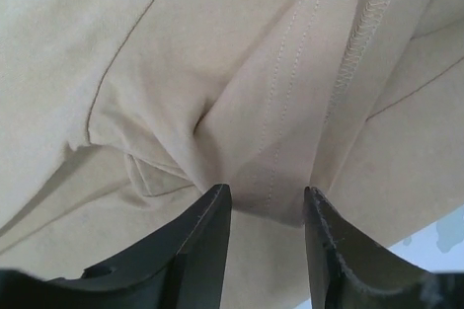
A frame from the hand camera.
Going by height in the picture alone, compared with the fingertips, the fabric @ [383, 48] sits higher.
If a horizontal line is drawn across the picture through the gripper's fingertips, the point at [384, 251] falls below it.
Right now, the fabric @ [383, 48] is 7.6 cm from the gripper tips.
